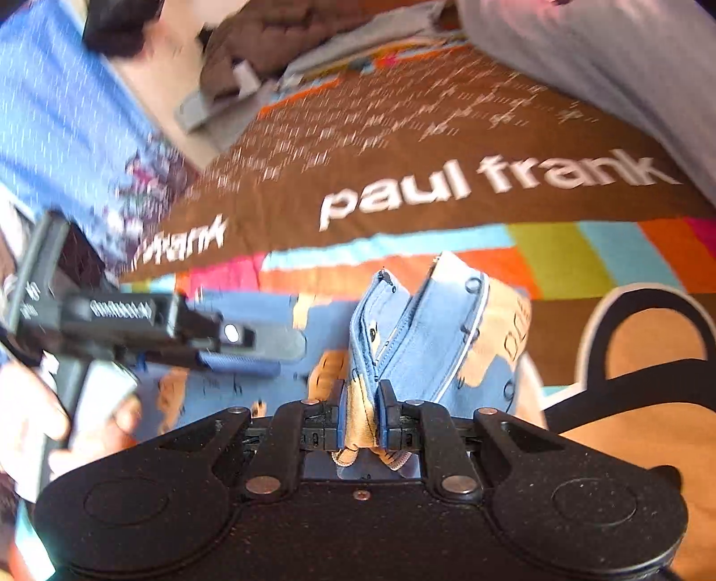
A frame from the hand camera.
Looking through the camera, the spot at pixel (560,278) is about 21.5 cm away.
Measured from the camera, the spot at pixel (501,221) is 27.1 cm away.
Ranking the spot at pixel (100,145) and the spot at pixel (211,265) by depth, the farther comes out as the spot at pixel (100,145).
